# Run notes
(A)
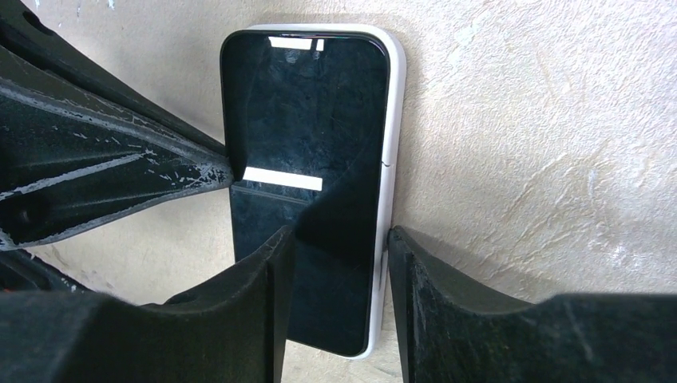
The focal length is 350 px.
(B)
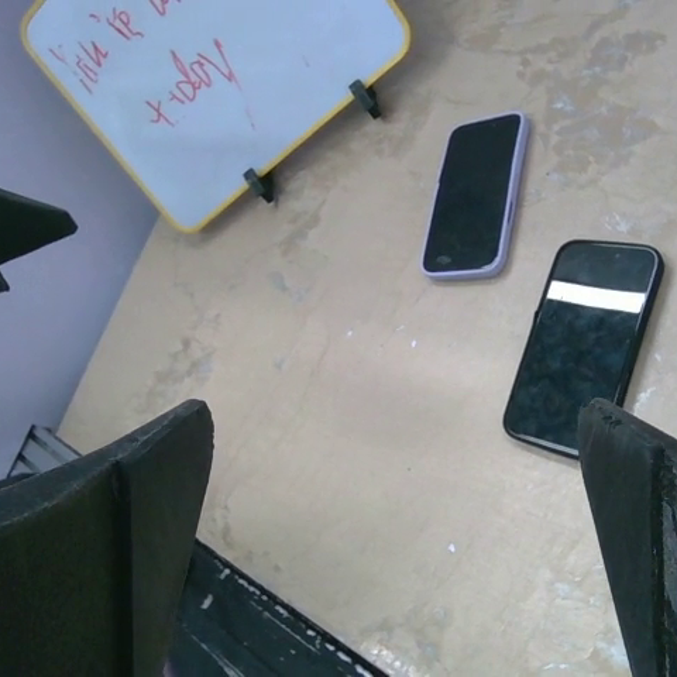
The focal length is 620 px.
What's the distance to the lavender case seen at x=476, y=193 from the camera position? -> Maybe 50.7 centimeters.
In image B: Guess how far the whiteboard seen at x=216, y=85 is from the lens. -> It's roughly 63.4 centimeters from the lens.
